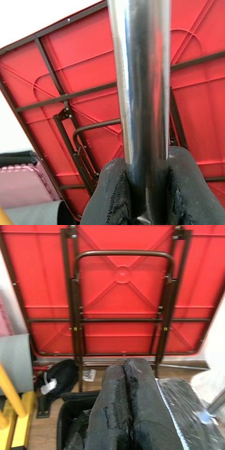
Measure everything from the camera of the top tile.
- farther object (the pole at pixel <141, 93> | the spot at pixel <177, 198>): The pole at pixel <141, 93>
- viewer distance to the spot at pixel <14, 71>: 77.8 centimetres
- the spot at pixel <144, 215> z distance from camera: 7.7 centimetres
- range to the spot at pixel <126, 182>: 7.4 centimetres
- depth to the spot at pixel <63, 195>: 100.5 centimetres
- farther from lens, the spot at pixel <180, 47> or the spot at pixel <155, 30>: The spot at pixel <180, 47>
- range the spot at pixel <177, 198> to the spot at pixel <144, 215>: 1.9 centimetres
